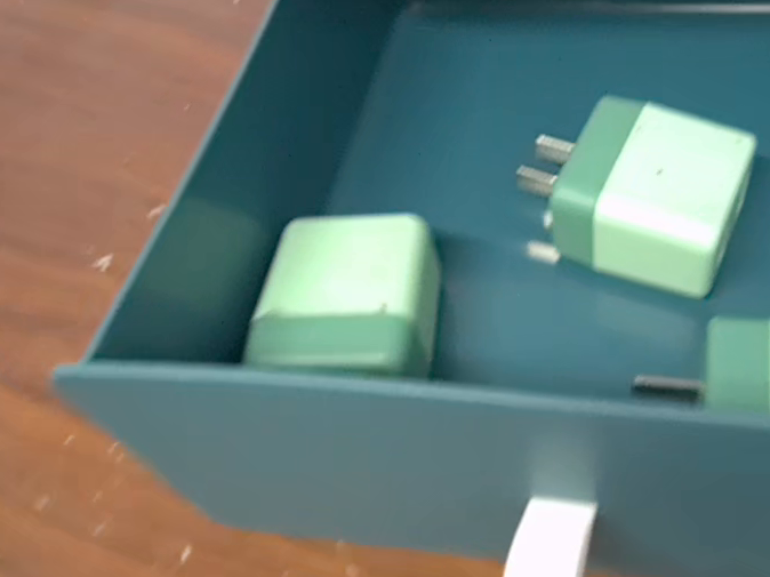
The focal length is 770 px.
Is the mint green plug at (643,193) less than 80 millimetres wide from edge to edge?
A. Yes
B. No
A.
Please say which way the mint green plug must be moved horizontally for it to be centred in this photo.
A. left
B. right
A.
